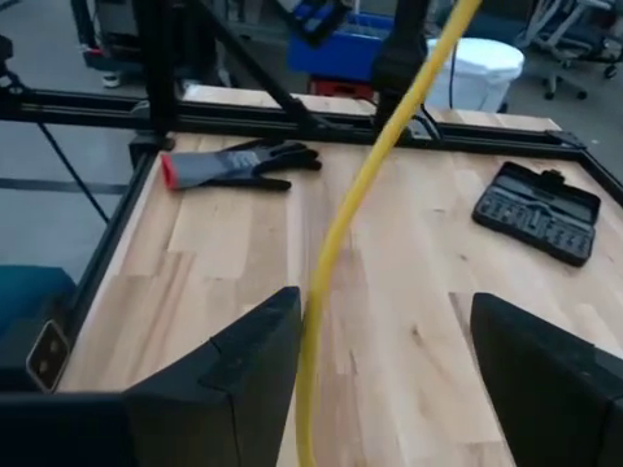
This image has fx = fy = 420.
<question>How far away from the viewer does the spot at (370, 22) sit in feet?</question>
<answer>7.0</answer>
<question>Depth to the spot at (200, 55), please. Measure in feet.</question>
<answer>7.9</answer>
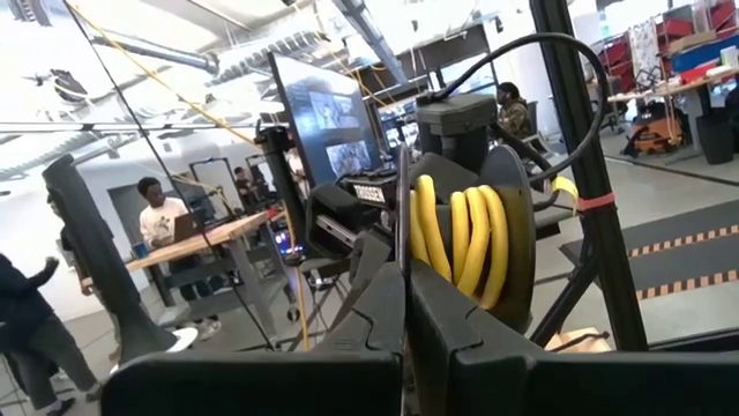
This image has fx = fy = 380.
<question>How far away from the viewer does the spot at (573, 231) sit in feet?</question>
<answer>10.3</answer>
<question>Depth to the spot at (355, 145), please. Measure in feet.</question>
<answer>4.2</answer>
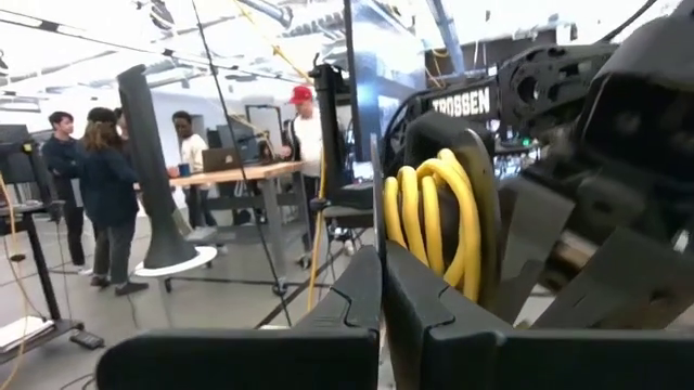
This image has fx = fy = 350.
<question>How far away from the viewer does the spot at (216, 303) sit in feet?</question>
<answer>8.5</answer>
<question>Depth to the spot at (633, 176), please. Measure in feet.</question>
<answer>0.5</answer>
